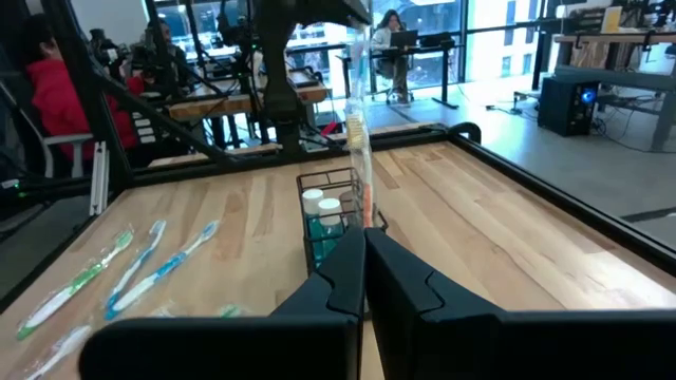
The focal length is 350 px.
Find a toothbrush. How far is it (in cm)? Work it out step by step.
Position in the image: (174, 262)
Edges: (107, 318), (218, 224)
Apparent size = sqrt((218 - 107)^2 + (318 - 224)^2) = 145 px
Real size ≈ 19.8 cm
Distance from the camera = focal length * real size / apparent size = 350 * 19.8 / 145 = 47.8 cm
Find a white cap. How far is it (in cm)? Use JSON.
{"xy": [313, 195], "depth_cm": 36.8}
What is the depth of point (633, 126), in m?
2.770
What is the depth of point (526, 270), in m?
0.377
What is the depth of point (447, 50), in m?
4.112
